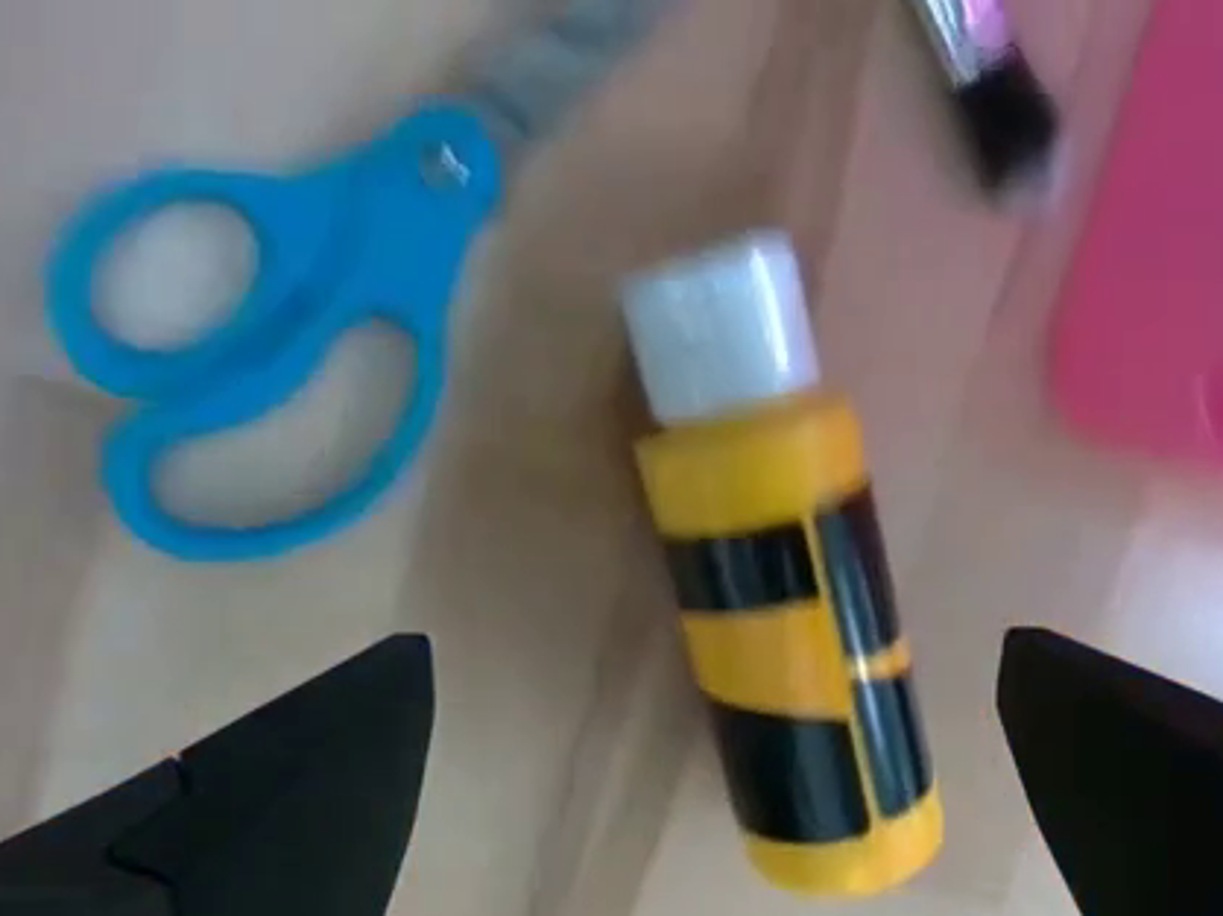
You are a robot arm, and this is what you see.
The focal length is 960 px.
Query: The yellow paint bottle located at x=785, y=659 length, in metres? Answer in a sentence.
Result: Measured end to end, the yellow paint bottle located at x=785, y=659 is approximately 0.10 m.
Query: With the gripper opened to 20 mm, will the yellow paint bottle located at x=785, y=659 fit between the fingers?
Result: No
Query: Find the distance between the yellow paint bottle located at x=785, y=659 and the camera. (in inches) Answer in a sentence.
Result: Seen from the camera, the yellow paint bottle located at x=785, y=659 lies at a depth of 6 in.
